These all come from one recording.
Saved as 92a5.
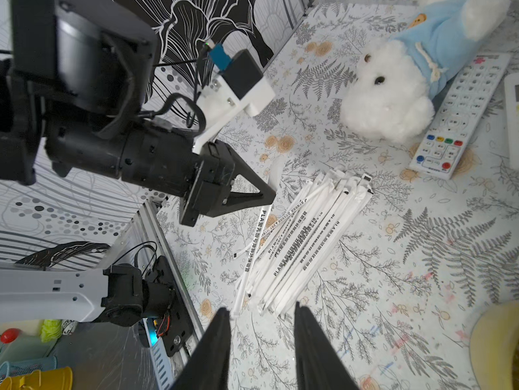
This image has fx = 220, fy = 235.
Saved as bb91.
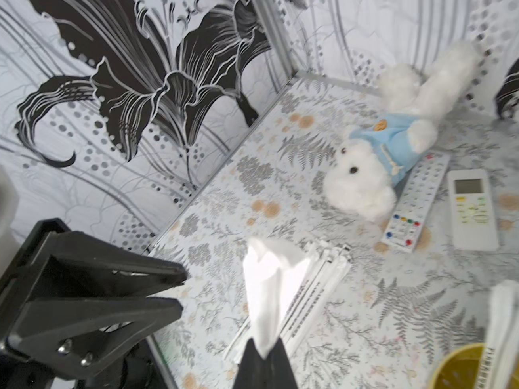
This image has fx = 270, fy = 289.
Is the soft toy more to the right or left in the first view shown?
Right
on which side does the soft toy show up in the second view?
Right
